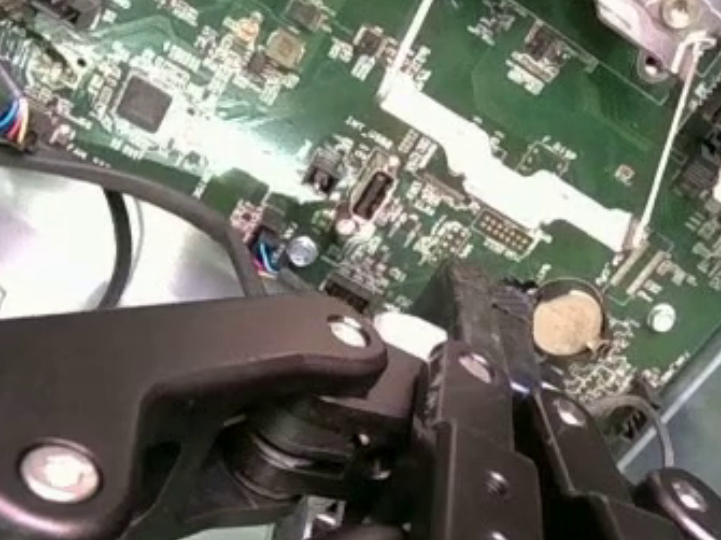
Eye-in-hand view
Depth estimate for the point at x=534, y=196, please.

0.168 m.

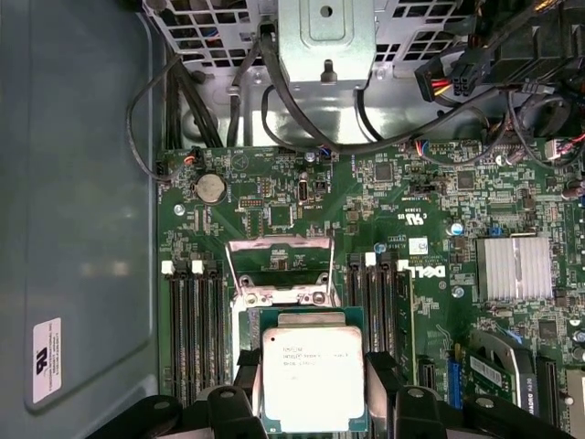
Depth estimate for the point at x=98, y=232, please.

0.186 m.

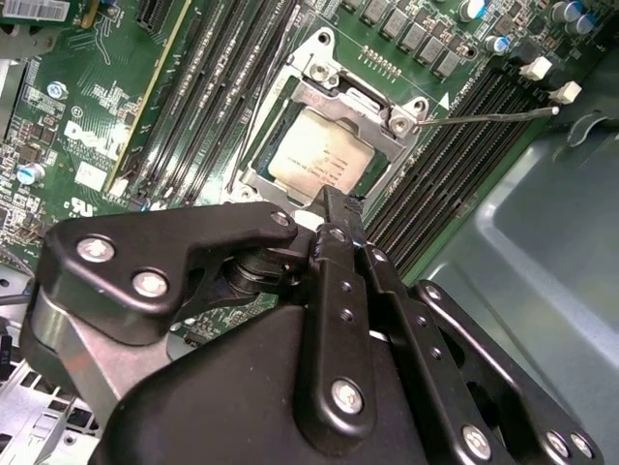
Depth estimate for the point at x=513, y=134, please.

0.192 m.

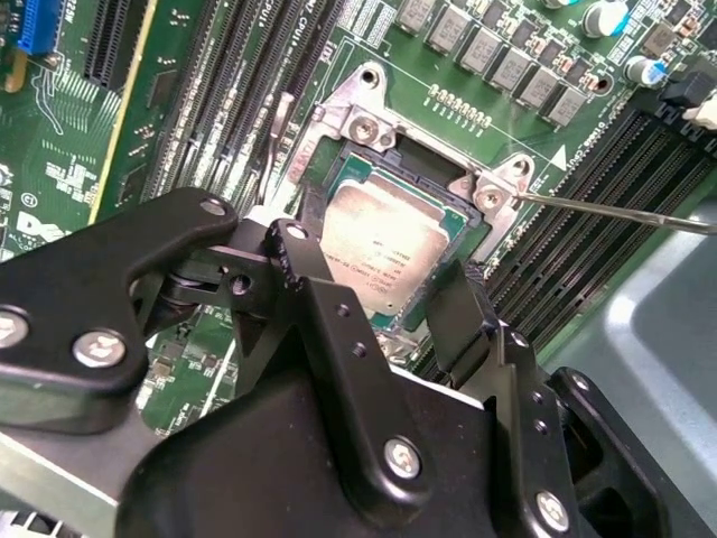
Depth estimate for the point at x=119, y=256, please.

0.078 m.

